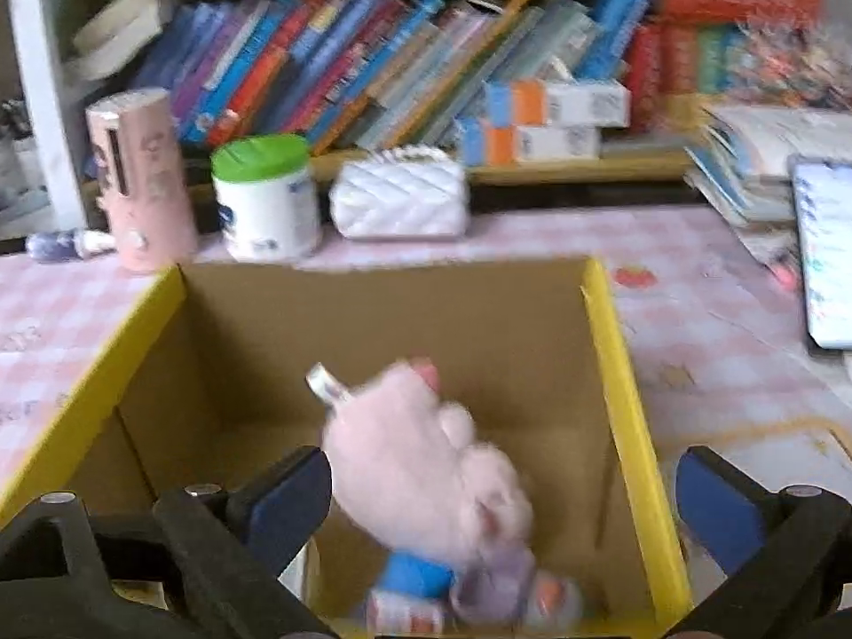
(1) To grab the phone at [846, 283] from the side while staying clear of the pink plush at [437, 495], approach from its right or left side, camera's view?
Solution: right
(2) Using the usual image convention with the origin at the top-left corner, which has a greater row index: the phone at [846, 283] or the pink plush at [437, 495]?
Solution: the pink plush
(3) Would choosing the pink plush at [437, 495] be an error if the request was for whichever of the pink plush at [437, 495] and the phone at [846, 283] is further left in the image?
Solution: no
(4) If this photo were converted to a disparity image with closer points shown lighter, which would be lighter, the pink plush at [437, 495] or the phone at [846, 283]?
Solution: the pink plush
